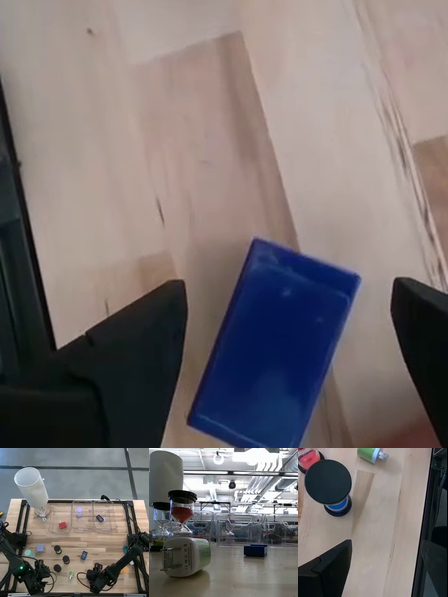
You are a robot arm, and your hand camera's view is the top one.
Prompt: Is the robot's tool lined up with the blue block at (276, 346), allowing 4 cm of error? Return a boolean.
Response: True

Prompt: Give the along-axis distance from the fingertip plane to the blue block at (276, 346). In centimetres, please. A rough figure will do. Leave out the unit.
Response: 1

